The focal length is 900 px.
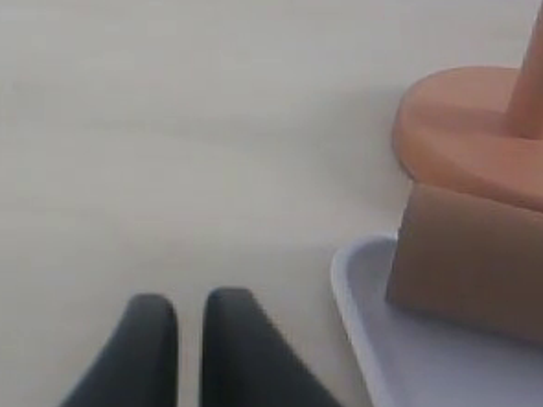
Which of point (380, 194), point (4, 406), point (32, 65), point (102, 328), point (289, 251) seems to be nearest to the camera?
point (4, 406)

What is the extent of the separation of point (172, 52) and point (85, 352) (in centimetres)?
25.0

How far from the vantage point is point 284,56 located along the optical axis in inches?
21.97

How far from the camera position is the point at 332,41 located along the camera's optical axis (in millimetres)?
581

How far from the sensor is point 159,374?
0.094m

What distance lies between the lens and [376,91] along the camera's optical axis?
53.6cm

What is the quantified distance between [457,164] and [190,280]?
147mm

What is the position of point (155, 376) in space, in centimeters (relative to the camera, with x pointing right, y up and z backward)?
(-1.2, -1.8, -9.3)

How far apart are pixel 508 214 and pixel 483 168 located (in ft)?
0.265

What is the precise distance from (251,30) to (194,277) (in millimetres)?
243

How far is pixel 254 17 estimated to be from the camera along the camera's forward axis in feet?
1.965

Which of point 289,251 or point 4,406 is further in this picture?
point 289,251

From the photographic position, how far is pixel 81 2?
590 mm

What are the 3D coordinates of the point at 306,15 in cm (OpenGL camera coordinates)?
(2.4, 12.7, -60.9)

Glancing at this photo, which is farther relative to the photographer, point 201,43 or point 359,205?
point 201,43

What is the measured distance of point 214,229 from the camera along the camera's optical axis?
41.5 cm

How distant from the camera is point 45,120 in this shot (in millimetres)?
473

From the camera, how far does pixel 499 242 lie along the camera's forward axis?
1.162ft

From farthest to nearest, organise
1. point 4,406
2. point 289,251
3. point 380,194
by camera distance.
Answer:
point 380,194
point 289,251
point 4,406

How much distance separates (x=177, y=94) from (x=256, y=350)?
42.0 cm

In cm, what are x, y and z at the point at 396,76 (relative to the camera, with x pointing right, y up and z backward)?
(7.5, 7.7, -55.3)

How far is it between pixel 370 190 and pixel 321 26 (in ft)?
0.591

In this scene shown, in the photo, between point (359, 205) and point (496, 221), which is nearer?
point (496, 221)
